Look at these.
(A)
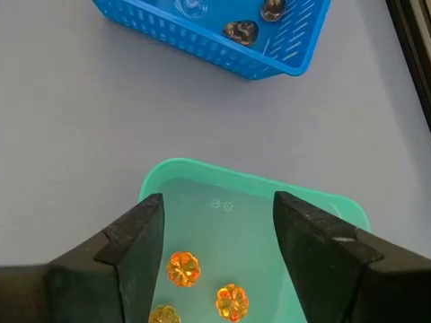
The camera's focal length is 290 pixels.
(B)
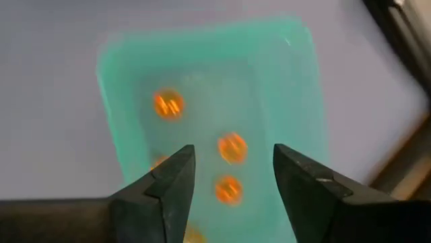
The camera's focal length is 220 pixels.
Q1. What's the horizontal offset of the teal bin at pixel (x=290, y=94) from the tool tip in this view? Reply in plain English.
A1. Measured left/right from the fingertips, the teal bin at pixel (x=290, y=94) sits 2.3in right.

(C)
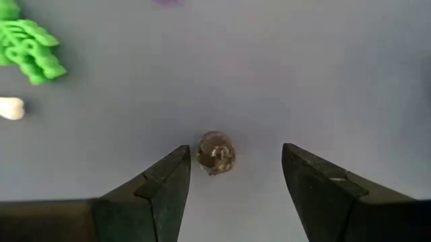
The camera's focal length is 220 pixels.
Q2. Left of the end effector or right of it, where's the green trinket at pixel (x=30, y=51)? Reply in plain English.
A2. With the gripper as reference, the green trinket at pixel (x=30, y=51) sits to the left.

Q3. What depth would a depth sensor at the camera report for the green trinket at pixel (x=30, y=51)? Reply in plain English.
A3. The z-distance from the camera to the green trinket at pixel (x=30, y=51) is 3.1in.

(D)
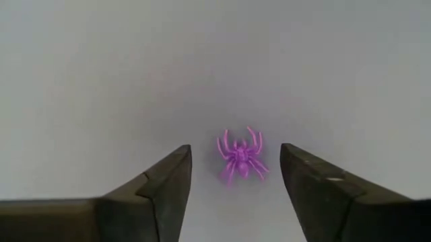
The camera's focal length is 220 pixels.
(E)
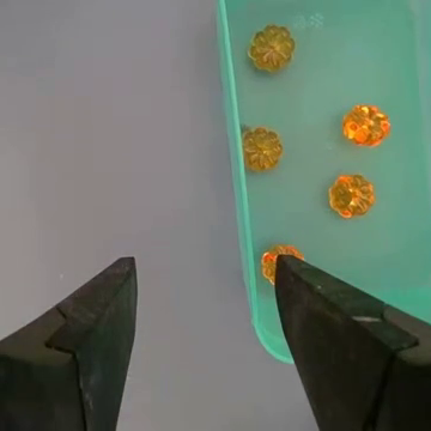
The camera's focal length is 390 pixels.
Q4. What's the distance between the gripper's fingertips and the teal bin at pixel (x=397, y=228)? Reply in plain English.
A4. The gap from the gripper tips to the teal bin at pixel (x=397, y=228) is around 6.1in.

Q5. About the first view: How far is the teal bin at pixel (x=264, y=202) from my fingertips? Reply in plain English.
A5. The separation between the fingertips and the teal bin at pixel (x=264, y=202) measures 4.7in.

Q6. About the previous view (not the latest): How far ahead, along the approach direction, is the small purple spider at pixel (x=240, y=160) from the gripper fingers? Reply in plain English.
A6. The gripper's remaining advance to be level with the small purple spider at pixel (x=240, y=160) is 0.3in.

